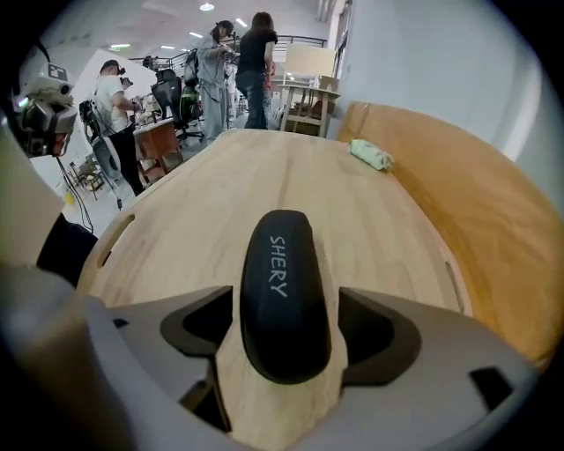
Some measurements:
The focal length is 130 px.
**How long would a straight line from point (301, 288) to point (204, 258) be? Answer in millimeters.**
130 mm.

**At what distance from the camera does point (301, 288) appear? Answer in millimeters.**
101 mm.

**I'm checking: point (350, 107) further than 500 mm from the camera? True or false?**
True.

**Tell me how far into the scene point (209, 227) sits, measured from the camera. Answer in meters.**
0.188 m.

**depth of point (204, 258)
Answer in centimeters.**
15.7 cm.

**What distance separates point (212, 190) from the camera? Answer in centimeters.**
24.3 cm.

